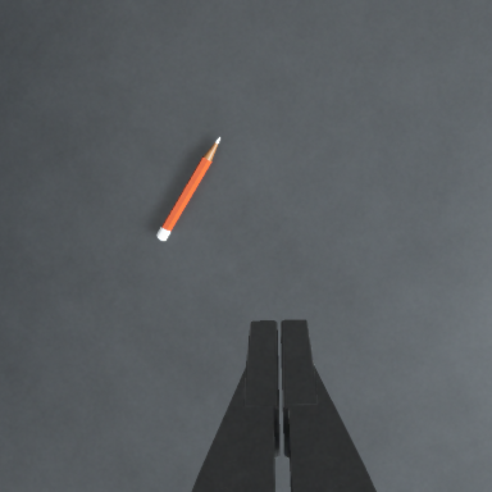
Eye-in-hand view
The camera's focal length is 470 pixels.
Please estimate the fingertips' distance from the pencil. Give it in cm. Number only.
27.6
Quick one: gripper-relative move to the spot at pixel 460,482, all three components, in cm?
right by 15.9, down by 24.6, forward by 18.6
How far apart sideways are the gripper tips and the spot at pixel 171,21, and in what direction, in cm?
left by 8.7
